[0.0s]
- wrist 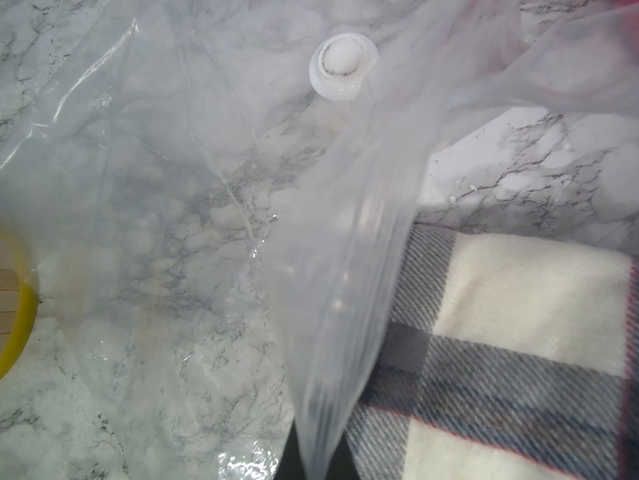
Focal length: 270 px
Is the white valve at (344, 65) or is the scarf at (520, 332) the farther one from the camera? white valve
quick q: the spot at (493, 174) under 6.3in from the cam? no
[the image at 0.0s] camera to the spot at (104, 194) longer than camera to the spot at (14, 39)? no
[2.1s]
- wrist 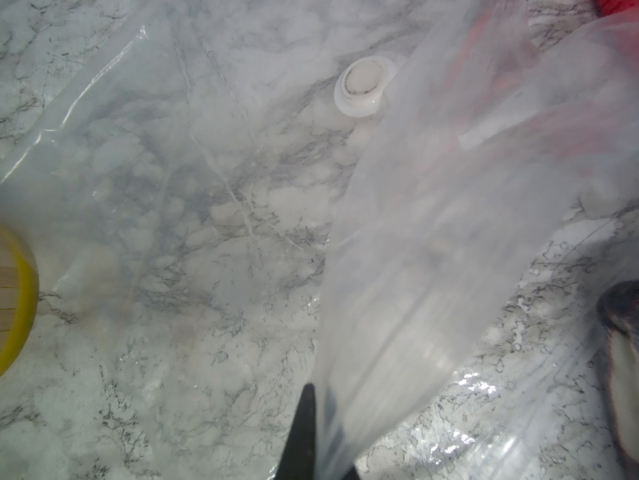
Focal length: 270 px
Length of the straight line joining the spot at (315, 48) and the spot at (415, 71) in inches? 3.7
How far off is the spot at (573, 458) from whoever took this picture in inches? 7.5
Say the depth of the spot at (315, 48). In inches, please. 9.9
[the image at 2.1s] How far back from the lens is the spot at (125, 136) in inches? 10.2
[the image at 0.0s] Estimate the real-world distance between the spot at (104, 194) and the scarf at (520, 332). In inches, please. 13.1
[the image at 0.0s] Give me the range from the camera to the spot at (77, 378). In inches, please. 8.9
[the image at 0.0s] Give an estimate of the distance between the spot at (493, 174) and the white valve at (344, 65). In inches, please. 5.7
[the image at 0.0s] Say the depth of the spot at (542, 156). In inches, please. 8.3
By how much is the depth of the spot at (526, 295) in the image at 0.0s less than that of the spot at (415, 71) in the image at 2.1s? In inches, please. 4.3
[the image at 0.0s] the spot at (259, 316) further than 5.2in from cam yes
